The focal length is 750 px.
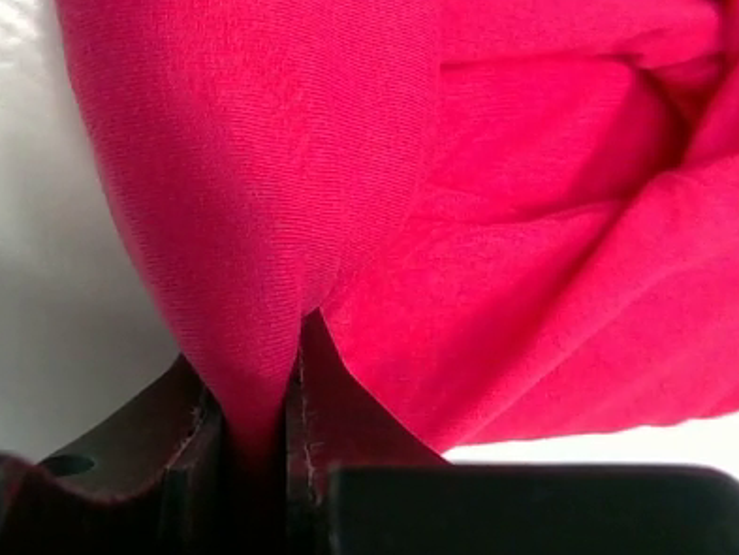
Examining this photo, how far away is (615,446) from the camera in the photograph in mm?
206

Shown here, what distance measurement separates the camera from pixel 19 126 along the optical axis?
0.434 ft

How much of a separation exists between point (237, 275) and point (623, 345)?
10.4 cm

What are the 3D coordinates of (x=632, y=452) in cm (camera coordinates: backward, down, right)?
(-21.0, 4.7, 7.0)

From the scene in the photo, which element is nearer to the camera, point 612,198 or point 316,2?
point 316,2

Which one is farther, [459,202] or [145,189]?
[459,202]

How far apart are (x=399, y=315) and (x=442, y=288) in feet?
0.036

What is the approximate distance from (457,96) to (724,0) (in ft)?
0.227

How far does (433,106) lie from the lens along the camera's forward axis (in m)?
0.149

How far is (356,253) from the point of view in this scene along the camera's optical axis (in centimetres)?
14.5

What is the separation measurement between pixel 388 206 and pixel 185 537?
0.101 m

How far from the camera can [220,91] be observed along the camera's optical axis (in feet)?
0.393

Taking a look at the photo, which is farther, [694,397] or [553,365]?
[694,397]

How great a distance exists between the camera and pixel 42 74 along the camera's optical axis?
132 mm

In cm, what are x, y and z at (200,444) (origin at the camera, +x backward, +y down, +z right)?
(-8.2, 1.8, -1.9)

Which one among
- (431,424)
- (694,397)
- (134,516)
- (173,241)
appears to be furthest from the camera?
(694,397)

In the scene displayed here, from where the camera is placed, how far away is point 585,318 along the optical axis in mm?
168

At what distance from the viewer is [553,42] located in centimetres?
15.9

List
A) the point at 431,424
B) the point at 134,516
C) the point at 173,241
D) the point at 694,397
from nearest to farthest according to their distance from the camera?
the point at 134,516 < the point at 173,241 < the point at 431,424 < the point at 694,397

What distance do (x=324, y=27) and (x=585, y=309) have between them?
0.084 meters

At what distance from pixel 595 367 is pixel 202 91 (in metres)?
0.113

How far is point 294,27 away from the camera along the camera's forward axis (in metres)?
0.128

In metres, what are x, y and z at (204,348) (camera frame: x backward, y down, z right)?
(-0.115, 0.011, -0.026)
